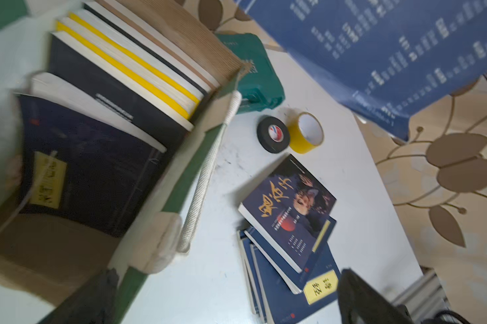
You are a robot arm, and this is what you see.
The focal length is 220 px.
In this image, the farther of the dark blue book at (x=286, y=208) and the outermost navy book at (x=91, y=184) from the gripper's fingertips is the dark blue book.
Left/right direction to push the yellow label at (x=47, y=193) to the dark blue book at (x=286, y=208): right.
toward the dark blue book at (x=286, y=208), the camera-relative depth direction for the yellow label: farther
